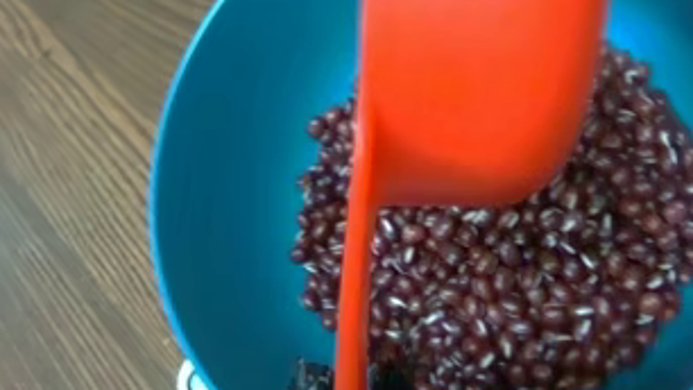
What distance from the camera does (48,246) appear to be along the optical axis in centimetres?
37.2

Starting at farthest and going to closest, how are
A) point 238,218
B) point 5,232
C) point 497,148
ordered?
point 5,232
point 238,218
point 497,148

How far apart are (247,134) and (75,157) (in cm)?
17.6

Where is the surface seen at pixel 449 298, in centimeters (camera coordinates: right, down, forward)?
(3.0, 3.0, 21.6)

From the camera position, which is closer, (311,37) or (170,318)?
(170,318)

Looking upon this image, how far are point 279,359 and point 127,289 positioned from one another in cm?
15.0

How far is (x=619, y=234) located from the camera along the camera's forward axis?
0.658 feet

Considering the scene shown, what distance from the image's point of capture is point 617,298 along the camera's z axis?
0.652ft

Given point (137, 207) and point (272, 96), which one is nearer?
point (272, 96)

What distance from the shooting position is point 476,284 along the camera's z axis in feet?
0.697

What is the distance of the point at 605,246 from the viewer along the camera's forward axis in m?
0.202

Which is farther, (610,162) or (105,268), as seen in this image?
(105,268)

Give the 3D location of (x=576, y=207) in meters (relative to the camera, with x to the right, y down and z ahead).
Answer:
(0.065, 0.003, 0.205)

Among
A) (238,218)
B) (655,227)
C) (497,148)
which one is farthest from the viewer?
(238,218)

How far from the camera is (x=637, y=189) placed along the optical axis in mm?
201

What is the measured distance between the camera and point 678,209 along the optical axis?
196 mm

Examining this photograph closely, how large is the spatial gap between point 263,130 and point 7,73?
24.9cm

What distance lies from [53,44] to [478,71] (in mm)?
373

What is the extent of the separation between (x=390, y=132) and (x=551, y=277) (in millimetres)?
126

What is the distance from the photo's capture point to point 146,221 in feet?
1.144

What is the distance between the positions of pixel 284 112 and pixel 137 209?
5.31 inches

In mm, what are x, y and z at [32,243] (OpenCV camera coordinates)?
(-158, 24, 377)

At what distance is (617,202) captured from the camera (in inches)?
7.99
